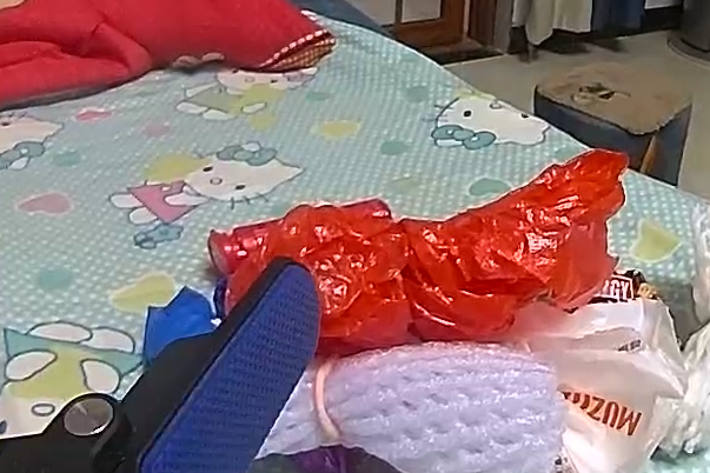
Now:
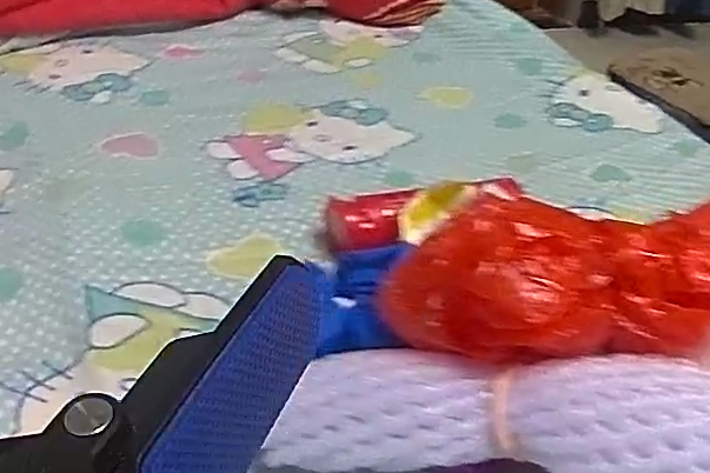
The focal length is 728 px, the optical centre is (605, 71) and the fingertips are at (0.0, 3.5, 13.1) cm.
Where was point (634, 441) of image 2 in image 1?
[432, 419]
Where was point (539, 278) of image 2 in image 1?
[335, 274]
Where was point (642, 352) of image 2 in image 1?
[449, 339]
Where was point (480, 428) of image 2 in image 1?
[307, 417]
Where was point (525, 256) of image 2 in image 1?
[324, 256]
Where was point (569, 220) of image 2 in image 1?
[371, 221]
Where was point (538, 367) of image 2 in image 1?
[352, 358]
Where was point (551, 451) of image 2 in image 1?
[363, 433]
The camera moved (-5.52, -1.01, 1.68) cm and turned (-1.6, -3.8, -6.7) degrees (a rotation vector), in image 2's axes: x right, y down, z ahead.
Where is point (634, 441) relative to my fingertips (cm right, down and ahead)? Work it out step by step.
Same point in image 1: (432, 419)
Lens distortion: too large to triangulate
Estimated depth ≈ 17.6 cm
Right of the camera ≈ 0.8 cm
Down from the camera ≈ 9.9 cm
From the fingertips = (right, down, depth) - fingertips = (0.8, 9.9, 17.6) - (0.0, 3.5, 13.1) = (0.8, 6.4, 4.5) cm
Would the fingertips close on that exact spot? no
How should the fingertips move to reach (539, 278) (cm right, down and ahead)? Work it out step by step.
Same point in image 1: (335, 274)
Lens distortion: too large to triangulate
Estimated depth ≈ 19.2 cm
Right of the camera ≈ -1.8 cm
Down from the camera ≈ 5.6 cm
From the fingertips = (right, down, depth) - fingertips = (-1.8, 5.6, 19.2) - (0.0, 3.5, 13.1) = (-1.8, 2.1, 6.1) cm
Would the fingertips close on that exact spot? no
